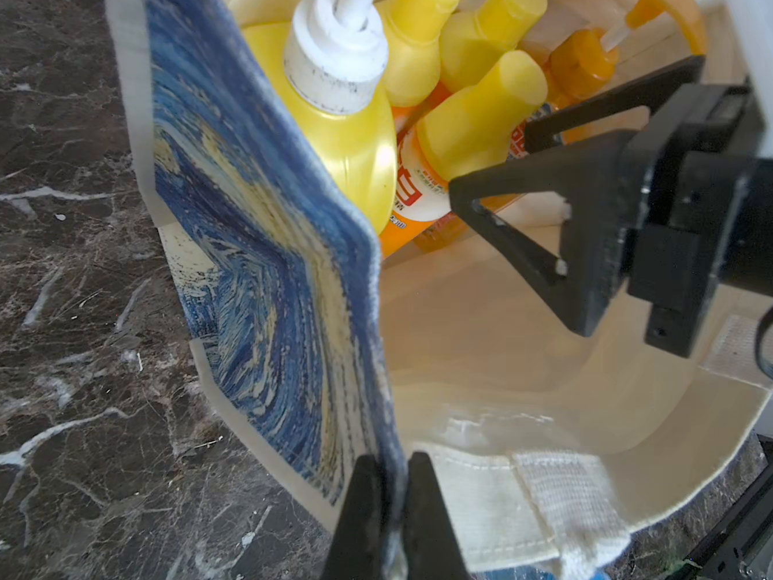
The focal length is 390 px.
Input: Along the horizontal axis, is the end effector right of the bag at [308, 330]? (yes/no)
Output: yes
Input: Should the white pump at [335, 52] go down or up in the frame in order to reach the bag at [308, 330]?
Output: down
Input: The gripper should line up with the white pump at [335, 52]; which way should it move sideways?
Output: left
